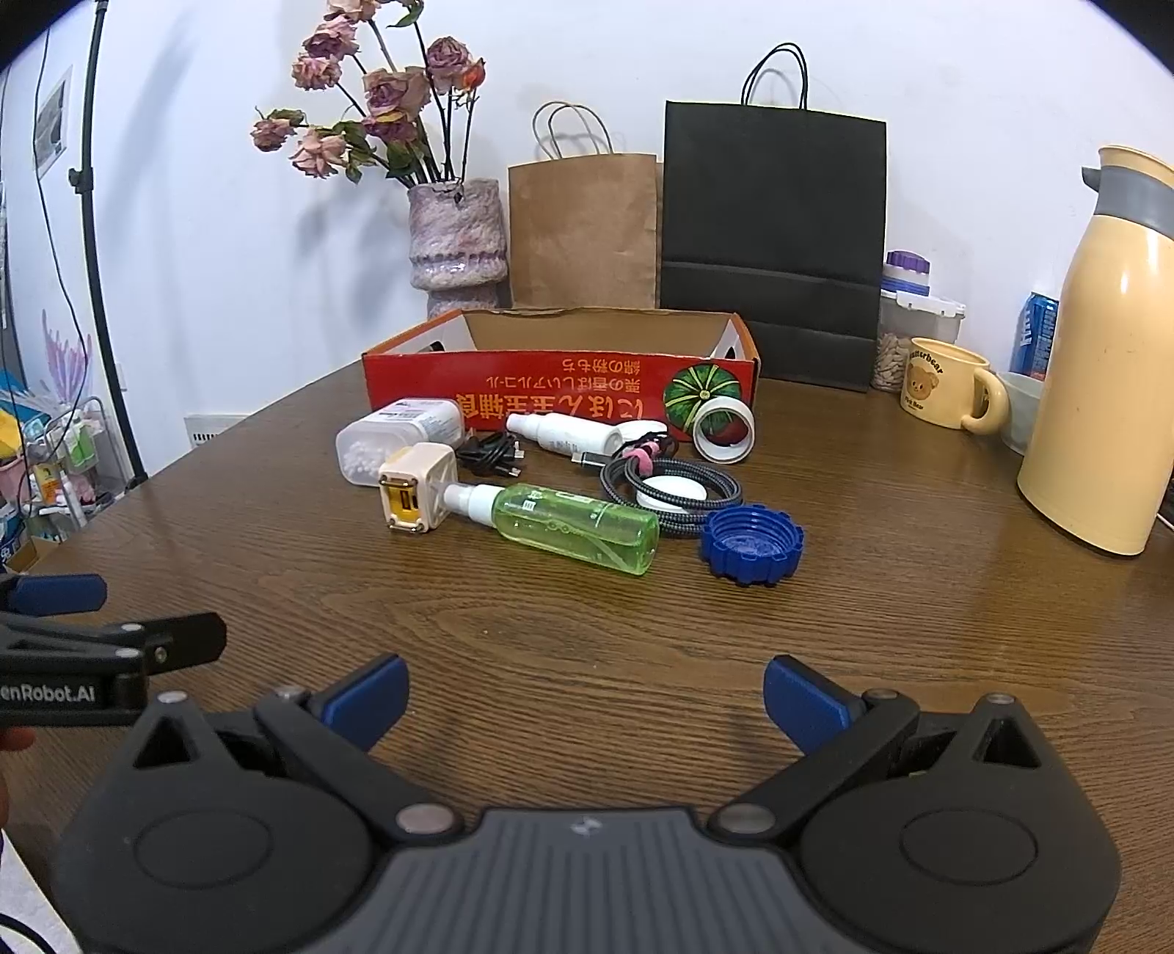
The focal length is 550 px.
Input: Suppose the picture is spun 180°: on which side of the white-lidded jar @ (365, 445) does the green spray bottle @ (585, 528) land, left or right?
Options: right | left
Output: left
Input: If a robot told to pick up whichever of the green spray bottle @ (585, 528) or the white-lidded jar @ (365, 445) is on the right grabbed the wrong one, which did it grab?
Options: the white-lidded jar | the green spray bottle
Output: the white-lidded jar
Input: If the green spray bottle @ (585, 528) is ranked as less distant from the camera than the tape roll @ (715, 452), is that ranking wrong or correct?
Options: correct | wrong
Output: correct
